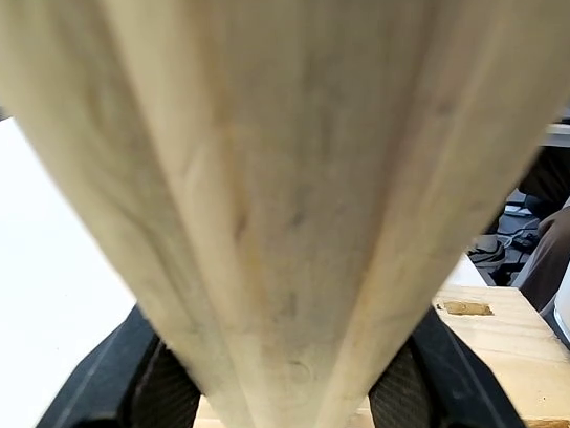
Prompt: From where this photo was taken, how far away is the leg at 293,179, in centimetres?
Response: 4

Prompt: Compute the depth of point 273,150 in camera coordinates. Answer in centimetres.
Response: 4

Prompt: What's the camera depth reading for point 344,218, in centimetres?
Response: 5

Prompt: Point 51,315 is it farther from camera than point 143,51?
Response: yes

Prompt: Could you estimate how far point 353,33 is from the camera, in centimetres?
Response: 4

Prompt: Give me the range from the camera to point 151,319. Answer in centimetres.
Response: 5

Prompt: How much distance separates the camera from point 513,411, in centimetres?
Response: 6

